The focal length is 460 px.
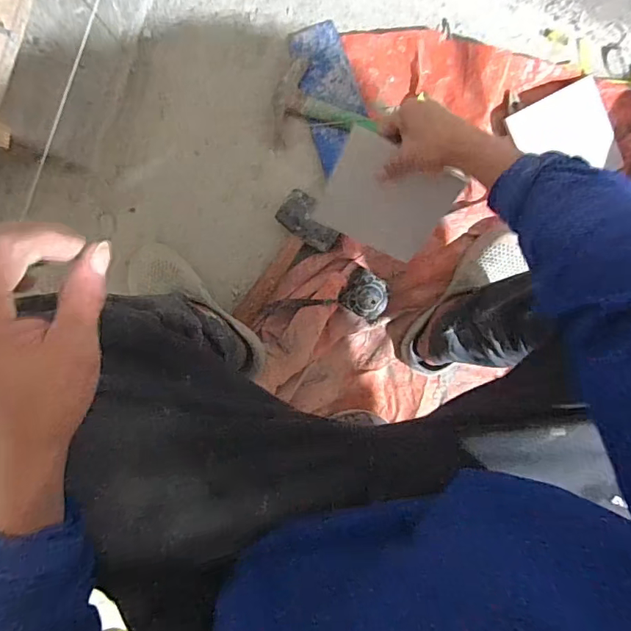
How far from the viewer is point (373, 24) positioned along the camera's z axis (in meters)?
0.727

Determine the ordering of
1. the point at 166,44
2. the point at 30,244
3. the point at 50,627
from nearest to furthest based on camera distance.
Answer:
the point at 30,244, the point at 50,627, the point at 166,44

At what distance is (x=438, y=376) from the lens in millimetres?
792

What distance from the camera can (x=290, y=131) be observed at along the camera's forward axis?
73.3cm

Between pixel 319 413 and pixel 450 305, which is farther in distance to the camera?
pixel 319 413

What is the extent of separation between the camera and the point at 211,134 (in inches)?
29.03

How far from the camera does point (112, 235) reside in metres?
0.759

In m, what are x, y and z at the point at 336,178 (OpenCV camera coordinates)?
(0.026, -0.189, 0.637)

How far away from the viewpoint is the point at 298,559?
32.5 centimetres

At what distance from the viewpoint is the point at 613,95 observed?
73.5 cm

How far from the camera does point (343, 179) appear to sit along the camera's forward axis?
0.636 m

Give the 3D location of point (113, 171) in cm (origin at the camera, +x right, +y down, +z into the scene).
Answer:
(-33.4, -23.7, 74.5)

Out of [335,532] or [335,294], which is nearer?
[335,532]

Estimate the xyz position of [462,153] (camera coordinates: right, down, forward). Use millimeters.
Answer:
(143, -159, 462)

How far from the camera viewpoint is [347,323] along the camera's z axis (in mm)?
773

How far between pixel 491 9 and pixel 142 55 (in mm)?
540

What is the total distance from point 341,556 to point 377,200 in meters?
0.464

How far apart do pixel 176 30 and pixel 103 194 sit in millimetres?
277

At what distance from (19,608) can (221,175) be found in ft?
2.051

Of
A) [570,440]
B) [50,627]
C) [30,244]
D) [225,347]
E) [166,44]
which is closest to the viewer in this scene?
[30,244]

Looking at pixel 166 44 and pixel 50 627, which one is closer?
pixel 50 627

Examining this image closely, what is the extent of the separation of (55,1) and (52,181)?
30.0 cm

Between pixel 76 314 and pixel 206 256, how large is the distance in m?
0.541
